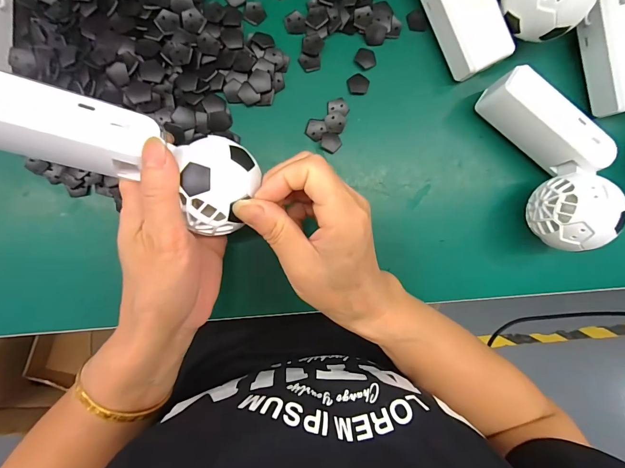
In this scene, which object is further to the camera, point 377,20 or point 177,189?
point 377,20

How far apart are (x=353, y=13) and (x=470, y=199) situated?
194 mm

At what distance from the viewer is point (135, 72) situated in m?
0.247

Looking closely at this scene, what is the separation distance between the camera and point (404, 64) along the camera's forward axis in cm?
28.8

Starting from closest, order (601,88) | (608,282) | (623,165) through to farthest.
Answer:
(601,88)
(623,165)
(608,282)

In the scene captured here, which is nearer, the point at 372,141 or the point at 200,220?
the point at 200,220

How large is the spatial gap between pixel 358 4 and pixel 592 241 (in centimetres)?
27.1

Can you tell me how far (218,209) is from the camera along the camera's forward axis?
18.9 cm

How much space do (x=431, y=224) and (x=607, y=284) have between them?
0.786 ft

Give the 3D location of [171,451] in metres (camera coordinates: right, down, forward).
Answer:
(-0.071, 0.108, 0.163)

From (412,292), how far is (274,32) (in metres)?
0.258

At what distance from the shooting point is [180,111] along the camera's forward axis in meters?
0.255

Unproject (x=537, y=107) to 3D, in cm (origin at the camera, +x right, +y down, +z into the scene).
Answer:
(17.6, -10.0, 25.3)

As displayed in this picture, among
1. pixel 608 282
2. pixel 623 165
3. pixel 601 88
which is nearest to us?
pixel 601 88

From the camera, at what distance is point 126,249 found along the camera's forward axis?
179mm

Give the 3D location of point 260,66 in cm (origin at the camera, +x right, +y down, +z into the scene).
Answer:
(-4.4, -14.1, 26.7)

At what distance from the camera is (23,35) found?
0.816 ft

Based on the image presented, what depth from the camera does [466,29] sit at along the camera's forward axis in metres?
0.258

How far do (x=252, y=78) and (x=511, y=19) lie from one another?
0.215 meters

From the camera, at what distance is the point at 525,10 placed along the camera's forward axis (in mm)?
245

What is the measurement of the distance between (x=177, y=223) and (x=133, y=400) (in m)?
0.120

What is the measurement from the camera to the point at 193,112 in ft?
0.857

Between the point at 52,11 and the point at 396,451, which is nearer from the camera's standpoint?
the point at 396,451
